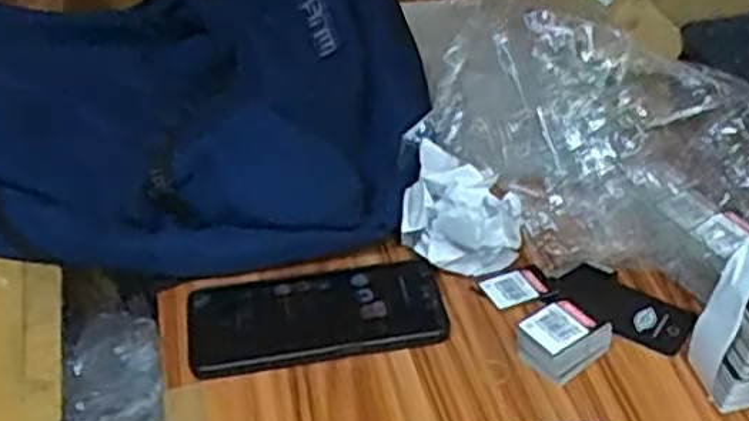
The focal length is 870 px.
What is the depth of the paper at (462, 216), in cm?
62.2
